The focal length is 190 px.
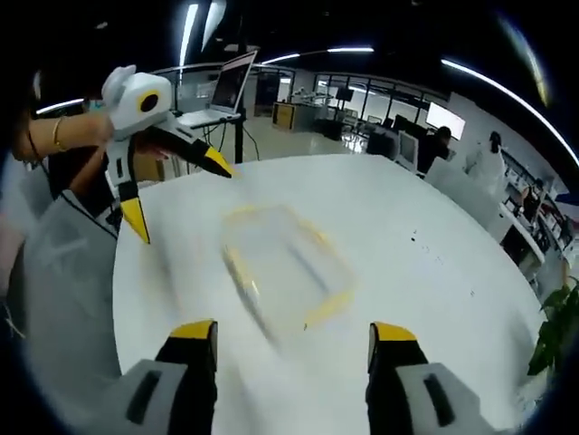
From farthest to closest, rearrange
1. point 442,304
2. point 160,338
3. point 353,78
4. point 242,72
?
point 353,78
point 242,72
point 442,304
point 160,338

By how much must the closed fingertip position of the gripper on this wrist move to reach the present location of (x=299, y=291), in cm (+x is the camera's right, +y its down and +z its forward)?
(0.0, 2.9, 13.0)

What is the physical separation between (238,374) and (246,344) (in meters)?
0.040

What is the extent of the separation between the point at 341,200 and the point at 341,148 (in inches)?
142.25

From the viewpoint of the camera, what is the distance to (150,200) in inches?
14.77

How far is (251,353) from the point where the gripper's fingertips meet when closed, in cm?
11.7

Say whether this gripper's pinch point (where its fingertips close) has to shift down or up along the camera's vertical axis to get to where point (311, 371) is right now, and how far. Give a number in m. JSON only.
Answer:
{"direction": "down", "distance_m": 0.105}

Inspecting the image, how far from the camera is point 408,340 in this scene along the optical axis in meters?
0.067

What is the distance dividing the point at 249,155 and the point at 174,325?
2745 mm

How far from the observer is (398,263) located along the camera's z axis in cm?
32.1

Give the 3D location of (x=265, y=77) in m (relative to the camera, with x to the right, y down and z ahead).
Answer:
(-0.745, -4.367, 4.091)

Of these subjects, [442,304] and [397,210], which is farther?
[397,210]

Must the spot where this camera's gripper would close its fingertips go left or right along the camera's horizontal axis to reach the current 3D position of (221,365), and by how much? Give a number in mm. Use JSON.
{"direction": "left", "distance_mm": 91}

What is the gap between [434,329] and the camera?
21.3 centimetres

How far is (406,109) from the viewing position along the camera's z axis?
11.244ft

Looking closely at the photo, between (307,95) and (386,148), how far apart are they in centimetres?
266.2

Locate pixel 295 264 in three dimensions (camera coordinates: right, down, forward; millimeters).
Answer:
(6, 52, 295)

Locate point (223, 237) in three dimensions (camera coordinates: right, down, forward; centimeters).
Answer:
(-11.8, 1.2, 31.7)

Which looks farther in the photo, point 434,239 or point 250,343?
point 434,239

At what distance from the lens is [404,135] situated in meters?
1.551

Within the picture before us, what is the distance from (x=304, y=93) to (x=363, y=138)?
2.015 m

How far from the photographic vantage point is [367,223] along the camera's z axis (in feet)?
1.330

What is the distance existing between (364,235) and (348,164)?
1.440 ft

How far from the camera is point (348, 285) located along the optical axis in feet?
0.895

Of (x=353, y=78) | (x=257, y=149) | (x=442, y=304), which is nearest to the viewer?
(x=442, y=304)

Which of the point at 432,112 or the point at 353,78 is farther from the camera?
the point at 353,78

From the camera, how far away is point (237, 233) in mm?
330
